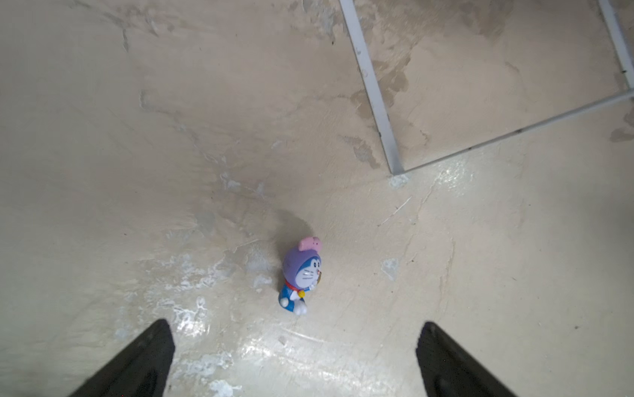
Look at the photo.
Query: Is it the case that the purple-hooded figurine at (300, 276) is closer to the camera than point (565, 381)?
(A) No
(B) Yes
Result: (B)
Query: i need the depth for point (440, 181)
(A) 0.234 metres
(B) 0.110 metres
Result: (A)
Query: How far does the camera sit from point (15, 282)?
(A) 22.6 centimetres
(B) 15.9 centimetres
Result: (B)
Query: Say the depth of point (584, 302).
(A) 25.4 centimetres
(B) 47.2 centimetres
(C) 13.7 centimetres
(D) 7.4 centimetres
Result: (A)
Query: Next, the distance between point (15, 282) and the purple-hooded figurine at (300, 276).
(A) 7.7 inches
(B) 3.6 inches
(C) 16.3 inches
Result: (A)
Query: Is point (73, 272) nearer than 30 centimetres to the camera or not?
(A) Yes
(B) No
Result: (A)
